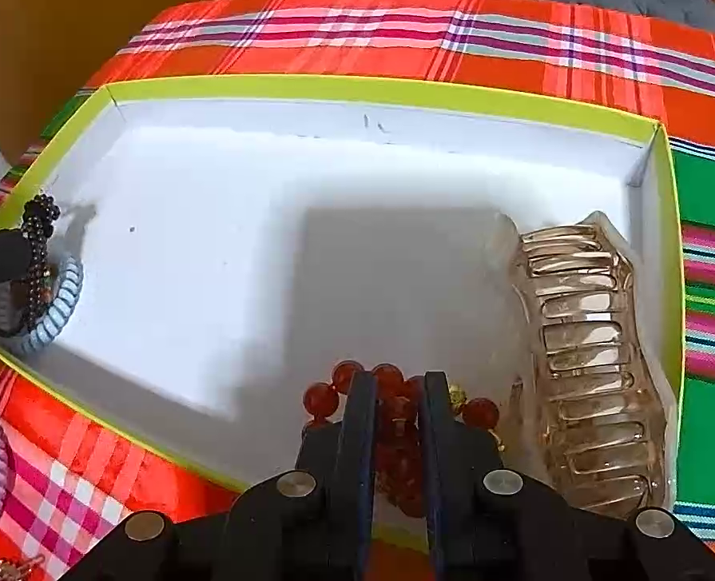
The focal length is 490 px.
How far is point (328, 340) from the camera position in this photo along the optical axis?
0.16m

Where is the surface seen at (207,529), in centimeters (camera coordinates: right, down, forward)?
(-2.5, 3.9, 7.1)

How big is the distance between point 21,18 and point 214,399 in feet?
2.87

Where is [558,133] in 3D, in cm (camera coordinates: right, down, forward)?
(7.6, -5.9, 16.9)

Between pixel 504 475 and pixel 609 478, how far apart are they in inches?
1.12

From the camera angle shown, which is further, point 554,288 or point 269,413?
point 269,413

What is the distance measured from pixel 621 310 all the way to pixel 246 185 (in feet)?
0.53

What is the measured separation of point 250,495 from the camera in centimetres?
7.4

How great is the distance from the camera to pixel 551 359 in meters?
0.10

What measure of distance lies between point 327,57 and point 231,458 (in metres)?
0.22

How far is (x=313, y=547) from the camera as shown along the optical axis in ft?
0.22

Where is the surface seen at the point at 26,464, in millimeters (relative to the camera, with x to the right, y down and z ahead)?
(-135, 71, 157)

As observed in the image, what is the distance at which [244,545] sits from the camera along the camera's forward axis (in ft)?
0.21

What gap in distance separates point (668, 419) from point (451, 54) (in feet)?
0.71

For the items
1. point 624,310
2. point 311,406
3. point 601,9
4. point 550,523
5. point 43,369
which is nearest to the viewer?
point 550,523

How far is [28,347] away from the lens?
0.18 m

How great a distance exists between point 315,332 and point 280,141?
0.329 ft

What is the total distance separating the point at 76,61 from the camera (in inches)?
27.70

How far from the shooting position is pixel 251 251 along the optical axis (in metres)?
0.19

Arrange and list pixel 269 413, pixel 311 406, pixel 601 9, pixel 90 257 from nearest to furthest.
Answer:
1. pixel 311 406
2. pixel 269 413
3. pixel 90 257
4. pixel 601 9

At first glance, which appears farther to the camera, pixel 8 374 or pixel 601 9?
pixel 601 9

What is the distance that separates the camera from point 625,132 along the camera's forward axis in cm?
15.6

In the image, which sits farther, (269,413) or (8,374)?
(8,374)
